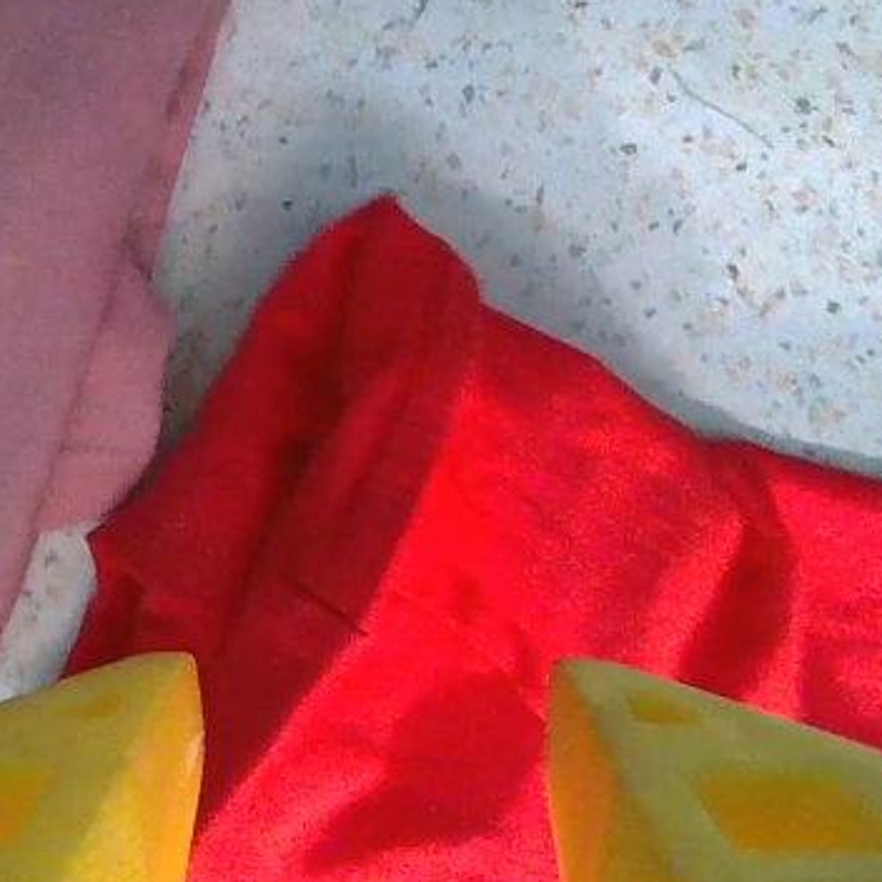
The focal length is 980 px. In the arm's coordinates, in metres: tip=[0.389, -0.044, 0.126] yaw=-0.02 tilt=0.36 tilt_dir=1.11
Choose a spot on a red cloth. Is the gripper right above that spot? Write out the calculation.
Red cloth: at (394, 472)
Spot straight below the gripper: (297, 466)
Offset right in the picture ≈ 0.017 m
Offset up in the picture ≈ 0.000 m
Picture right, in the arm's axes = (cos(yaw), sin(yaw)) = (cos(-0.02), sin(-0.02)) = (1.000, -0.020)
Picture up, in the arm's axes = (-sin(yaw), cos(yaw)) = (0.020, 1.000)
Move = offset right × picture right + offset up × picture up = 0.017 × (1.000, -0.020) + 0.000 × (0.020, 1.000) = (0.017, 0.000) m
Target = tip + move = (0.389, -0.044) + (0.017, 0.000) = (0.406, -0.044) m
Distance to move = √(0.017² + 0.000²) = 0.017 m
Lined up (within 0.02 m)? 0.017 < 0.02, so yes
